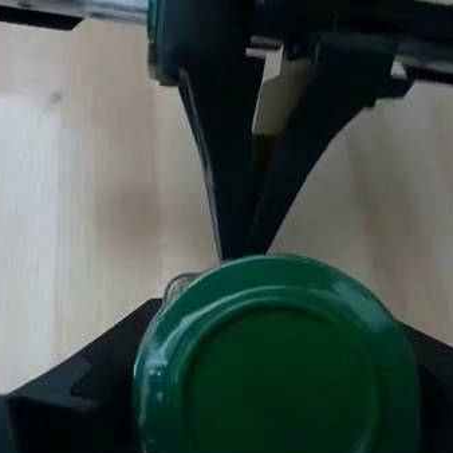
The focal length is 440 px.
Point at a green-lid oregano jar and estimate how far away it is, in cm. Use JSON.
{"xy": [279, 369], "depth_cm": 6.5}
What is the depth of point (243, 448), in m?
0.065
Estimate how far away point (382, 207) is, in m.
0.213
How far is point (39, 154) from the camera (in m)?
0.217
